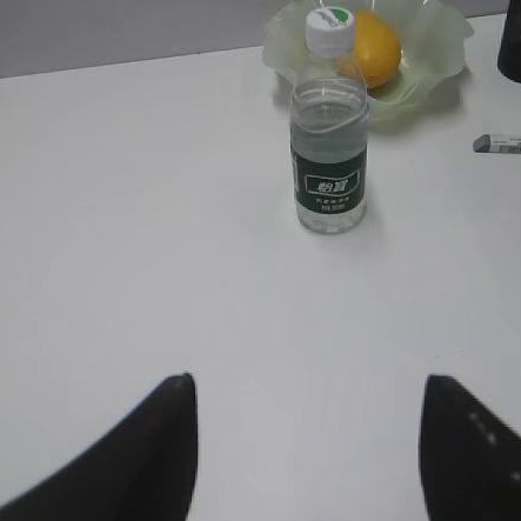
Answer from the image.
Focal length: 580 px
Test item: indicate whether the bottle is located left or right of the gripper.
right
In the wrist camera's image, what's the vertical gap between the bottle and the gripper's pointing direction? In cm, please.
up: 3.8 cm
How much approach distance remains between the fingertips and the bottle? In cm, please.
31.3 cm
